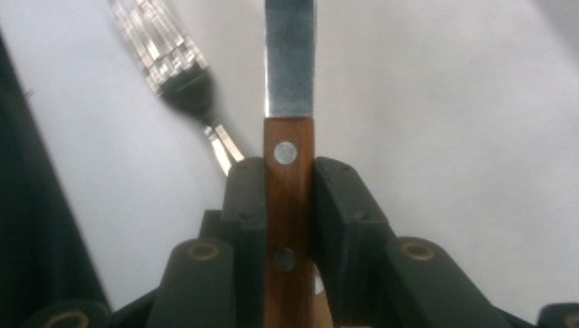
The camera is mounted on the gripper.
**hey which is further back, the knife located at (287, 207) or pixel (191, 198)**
pixel (191, 198)

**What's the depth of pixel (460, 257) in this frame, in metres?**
0.158 metres

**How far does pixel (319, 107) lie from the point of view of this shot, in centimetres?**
16.7 centimetres

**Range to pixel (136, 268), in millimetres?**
148 millimetres

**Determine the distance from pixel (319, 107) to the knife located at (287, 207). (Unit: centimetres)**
8.8 centimetres

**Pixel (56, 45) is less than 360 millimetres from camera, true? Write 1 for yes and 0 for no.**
1

